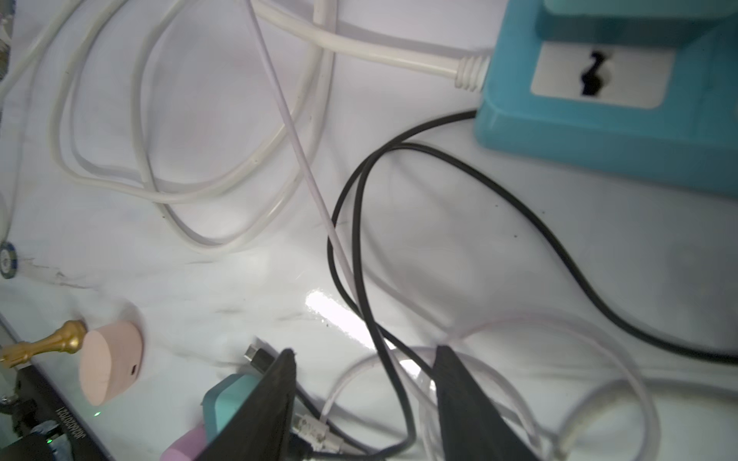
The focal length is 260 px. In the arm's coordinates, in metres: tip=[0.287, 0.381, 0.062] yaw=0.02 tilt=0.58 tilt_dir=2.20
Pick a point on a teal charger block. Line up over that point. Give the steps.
Teal charger block: pixel (582, 128)
Where the gripper would land: (378, 343)
Gap right in the picture ≈ 0.070 m
Gap up in the picture ≈ 0.079 m
Picture right, in the arm's axes = (cos(yaw), sin(yaw)) = (cos(0.02), sin(0.02)) = (1.000, 0.020)
Picture up, in the arm's axes = (-sin(yaw), cos(yaw)) = (-0.020, 1.000)
Move = gap right × picture right + gap up × picture up = 0.070 × (1.000, 0.020) + 0.079 × (-0.020, 1.000) = (0.068, 0.080) m
Target = tip + move = (0.287, 0.381) + (0.068, 0.080) = (0.355, 0.461) m
Length of the move = √(0.068² + 0.080²) = 0.105 m
Lined up already (within 0.02 m)? 0.105 ≥ 0.02, so no
